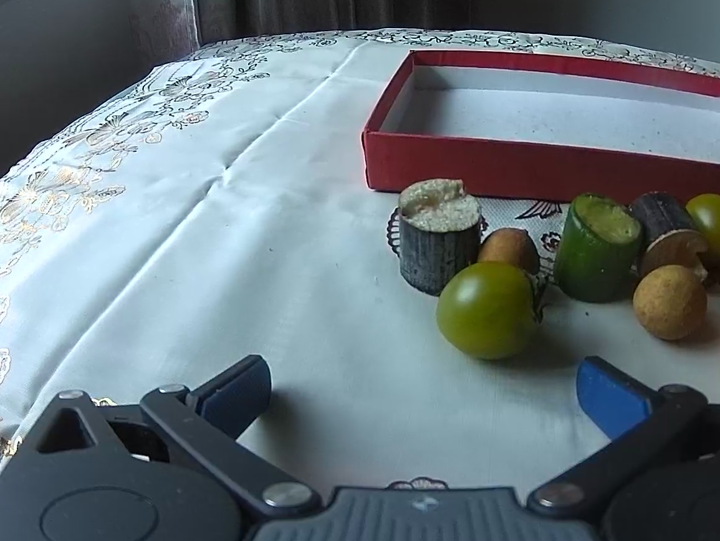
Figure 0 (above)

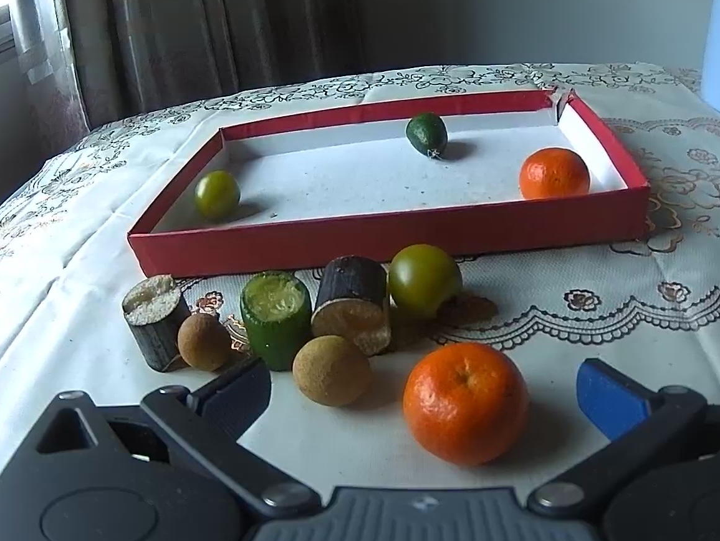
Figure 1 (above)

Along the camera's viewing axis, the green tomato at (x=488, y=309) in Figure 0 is 14.5cm out.
